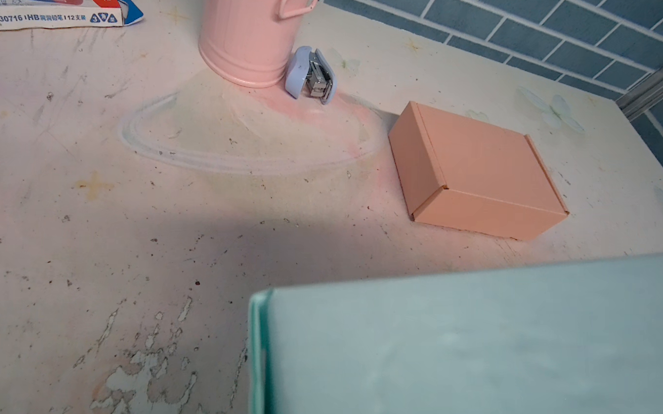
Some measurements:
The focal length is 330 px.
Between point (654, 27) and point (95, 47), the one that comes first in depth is point (95, 47).
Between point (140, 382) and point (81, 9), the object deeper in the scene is point (81, 9).
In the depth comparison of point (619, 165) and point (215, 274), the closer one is point (215, 274).
